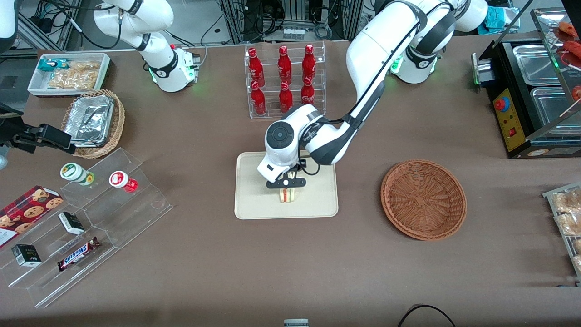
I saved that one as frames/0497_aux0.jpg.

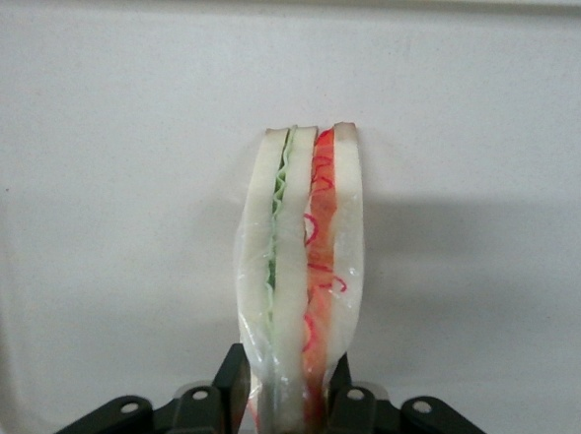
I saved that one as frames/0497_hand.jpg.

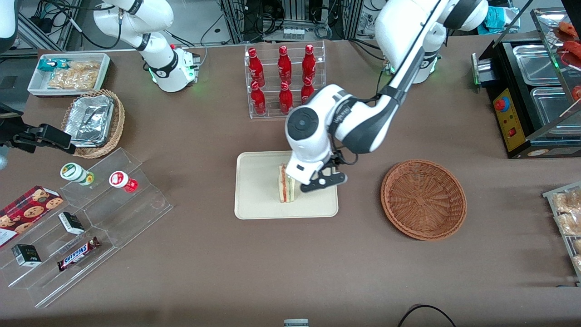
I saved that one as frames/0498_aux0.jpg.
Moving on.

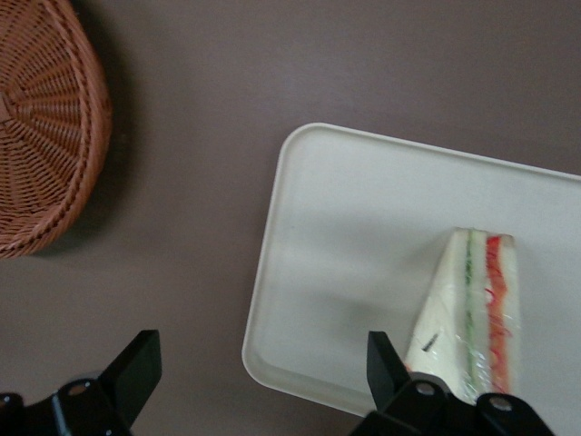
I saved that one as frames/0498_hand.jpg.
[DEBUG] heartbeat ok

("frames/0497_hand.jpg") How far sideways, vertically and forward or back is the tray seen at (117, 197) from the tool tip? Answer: Looks like 9.5 cm to the left, 6.8 cm up and 5.4 cm forward.
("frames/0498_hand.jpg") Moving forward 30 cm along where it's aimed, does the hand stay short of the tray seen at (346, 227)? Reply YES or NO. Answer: NO
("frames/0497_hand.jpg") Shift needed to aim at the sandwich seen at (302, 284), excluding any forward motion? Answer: You'd go 0.6 cm to the right and 4.1 cm up.
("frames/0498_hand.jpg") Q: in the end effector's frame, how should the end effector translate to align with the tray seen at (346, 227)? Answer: 6.2 cm to the right and 2.1 cm up.
